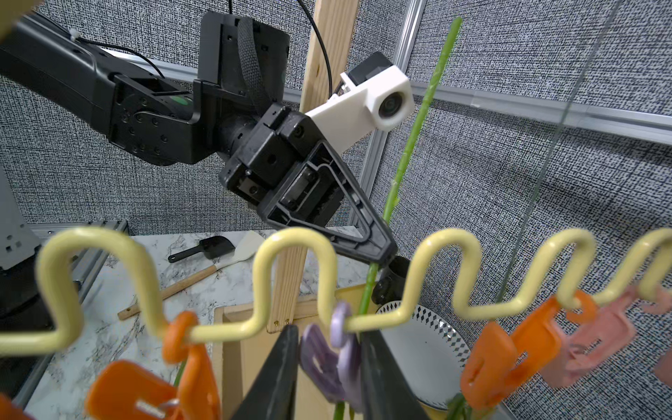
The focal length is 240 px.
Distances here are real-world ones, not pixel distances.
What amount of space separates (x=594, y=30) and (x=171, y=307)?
856 millimetres

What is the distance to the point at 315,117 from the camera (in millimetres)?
165

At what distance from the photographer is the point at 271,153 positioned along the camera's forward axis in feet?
0.48

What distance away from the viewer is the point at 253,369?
0.40 m

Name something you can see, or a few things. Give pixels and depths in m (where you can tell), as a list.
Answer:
- black scoop [204,249]: 0.600 m
- patterned plate [425,348]: 0.496 m
- lilac clip [327,364]

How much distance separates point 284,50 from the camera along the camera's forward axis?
19.4 cm

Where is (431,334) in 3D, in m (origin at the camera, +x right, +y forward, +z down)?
(0.229, 0.518, 0.267)

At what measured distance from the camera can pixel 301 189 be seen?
15.5cm

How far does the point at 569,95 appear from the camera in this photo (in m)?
0.39

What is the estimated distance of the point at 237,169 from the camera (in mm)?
146

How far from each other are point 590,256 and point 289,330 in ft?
0.39

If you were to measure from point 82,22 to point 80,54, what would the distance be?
45.2cm

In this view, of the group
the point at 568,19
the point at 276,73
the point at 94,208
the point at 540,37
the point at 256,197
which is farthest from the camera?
the point at 94,208

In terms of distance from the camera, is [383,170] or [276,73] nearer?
[276,73]

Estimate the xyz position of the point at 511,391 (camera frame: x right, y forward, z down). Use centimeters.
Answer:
(8.2, 10.5, 7.8)

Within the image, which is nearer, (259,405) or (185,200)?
(259,405)

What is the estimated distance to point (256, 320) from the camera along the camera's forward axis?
0.284 feet

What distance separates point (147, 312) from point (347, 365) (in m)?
0.07
